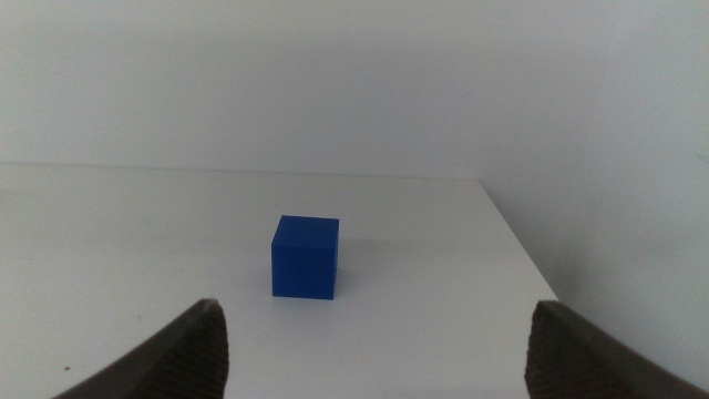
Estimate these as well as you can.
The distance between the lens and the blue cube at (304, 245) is 39.3 centimetres.
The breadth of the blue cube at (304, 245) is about 5.1 centimetres.
